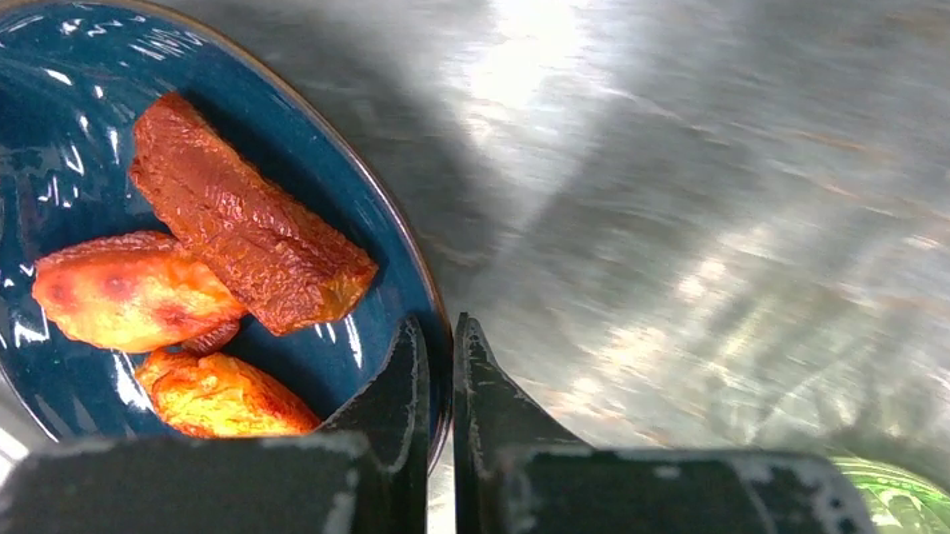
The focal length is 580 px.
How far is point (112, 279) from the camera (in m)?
0.159
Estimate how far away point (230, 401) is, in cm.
16.6
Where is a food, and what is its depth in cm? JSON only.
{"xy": [280, 258], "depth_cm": 13.8}
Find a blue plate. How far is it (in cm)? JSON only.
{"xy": [68, 55], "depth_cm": 15.3}
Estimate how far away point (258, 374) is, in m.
0.172
